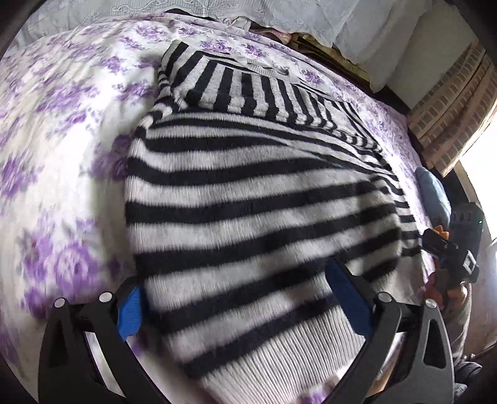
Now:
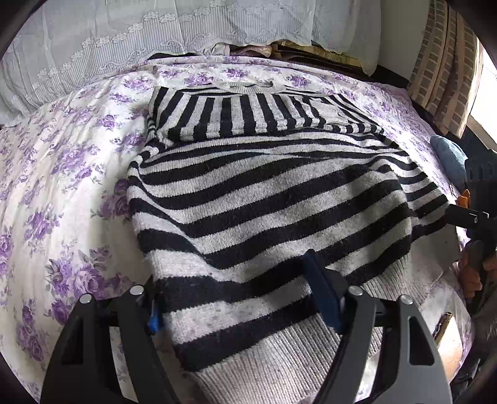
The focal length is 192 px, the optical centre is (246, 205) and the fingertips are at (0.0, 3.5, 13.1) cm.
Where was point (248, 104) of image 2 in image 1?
[269, 87]
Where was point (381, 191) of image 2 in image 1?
[383, 212]
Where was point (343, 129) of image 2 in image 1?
[349, 139]
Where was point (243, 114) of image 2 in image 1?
[265, 96]
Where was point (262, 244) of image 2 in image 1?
[282, 239]
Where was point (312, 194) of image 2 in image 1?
[328, 199]
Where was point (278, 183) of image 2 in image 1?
[301, 181]
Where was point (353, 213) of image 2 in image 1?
[356, 224]
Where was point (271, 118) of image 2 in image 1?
[290, 109]
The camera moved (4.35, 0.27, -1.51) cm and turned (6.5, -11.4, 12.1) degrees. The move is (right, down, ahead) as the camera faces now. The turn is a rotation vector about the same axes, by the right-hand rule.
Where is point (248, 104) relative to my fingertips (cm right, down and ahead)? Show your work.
In image 1: (269, 87)
Lens distortion: large, but it mostly cancels out here
Without the rotation = (269, 87) rotated by (-6.5, 11.4, -12.1) degrees = (283, 106)
Parallax in x = 283 - 248 = 35 px
Pixels from centre = 283 - 246 = 37 px
Depth = (focal length × move right - pixels from centre × move ahead) / parallax = (192 × 4.35 - 37 × (-1.51)) / 35 = (835.2 - (-55.87)) / 35 = 891.07 / 35 = 25.5 cm
Right of the camera ≈ 0.4 cm
Down from the camera ≈ -14.8 cm
Offset = (right, down, depth) - fingertips = (0.4, -14.8, 25.5) - (0.0, 3.5, 13.1) = (0.4, -18.3, 12.4) cm
Would the fingertips close on that exact spot? no
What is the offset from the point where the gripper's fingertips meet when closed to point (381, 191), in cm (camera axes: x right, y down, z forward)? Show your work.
In image 1: (383, 212)
Lens distortion: too large to triangulate
Depth ≈ 14.3 cm
Right of the camera ≈ 12.4 cm
Down from the camera ≈ -1.2 cm
Offset = (right, down, depth) - fingertips = (12.4, -1.2, 14.3) - (0.0, 3.5, 13.1) = (12.4, -4.7, 1.2) cm
Would the fingertips close on that exact spot? no
